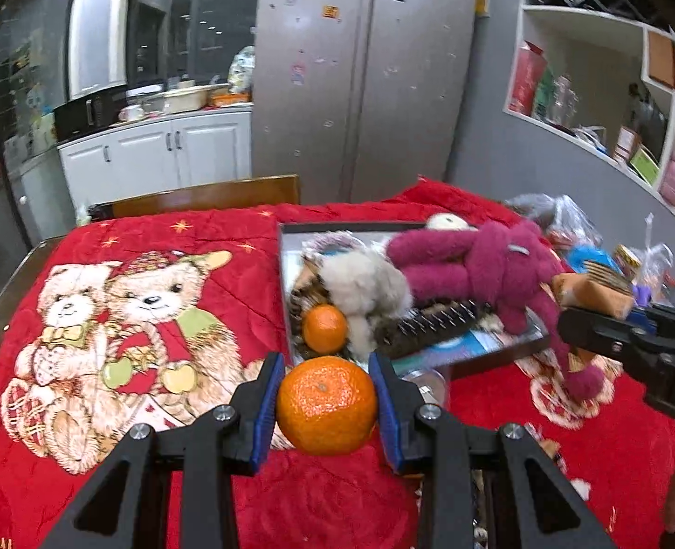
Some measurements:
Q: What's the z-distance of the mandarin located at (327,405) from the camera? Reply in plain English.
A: The mandarin located at (327,405) is at a depth of 8.6 centimeters.
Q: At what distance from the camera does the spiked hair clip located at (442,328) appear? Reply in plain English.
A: The distance between the lens and the spiked hair clip located at (442,328) is 24.2 centimeters.
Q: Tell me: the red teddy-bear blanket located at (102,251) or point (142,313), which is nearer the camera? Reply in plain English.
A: Depth-wise, of the red teddy-bear blanket located at (102,251) and point (142,313), the nearer is point (142,313).
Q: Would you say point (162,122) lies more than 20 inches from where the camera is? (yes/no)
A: Yes.
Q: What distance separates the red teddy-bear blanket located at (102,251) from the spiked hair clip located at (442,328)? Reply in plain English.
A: Taking depth into account, the red teddy-bear blanket located at (102,251) and the spiked hair clip located at (442,328) are 44.5 centimeters apart.
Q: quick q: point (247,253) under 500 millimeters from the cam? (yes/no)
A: Yes.
